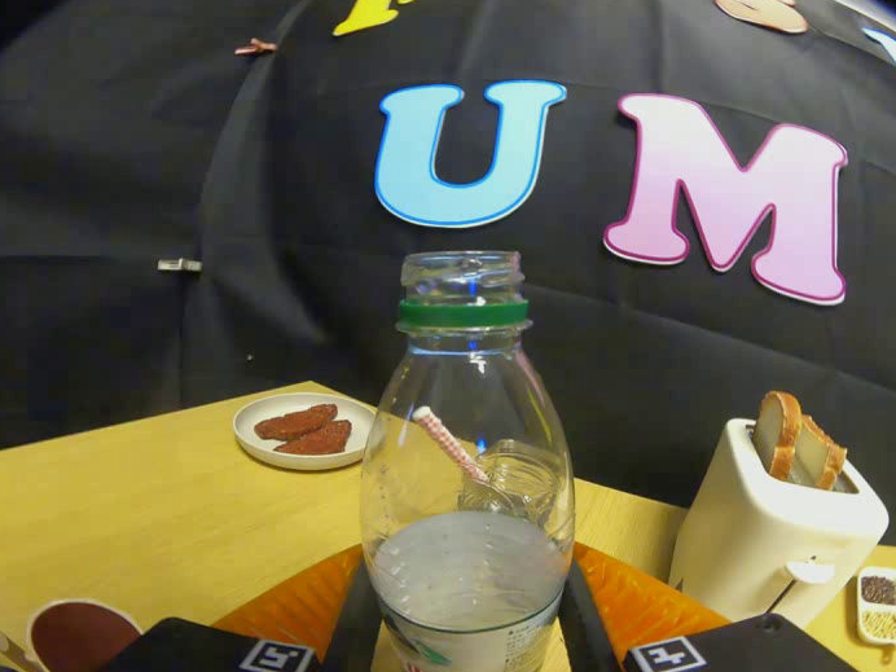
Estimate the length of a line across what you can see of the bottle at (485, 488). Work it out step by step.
Real span ≈ 5.1 cm
Edge pixels: (361, 488), (572, 488)
Span in pixels = 572 - 361 = 211 px
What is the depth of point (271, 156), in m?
0.77
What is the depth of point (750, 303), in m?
0.46
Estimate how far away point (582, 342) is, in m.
0.57
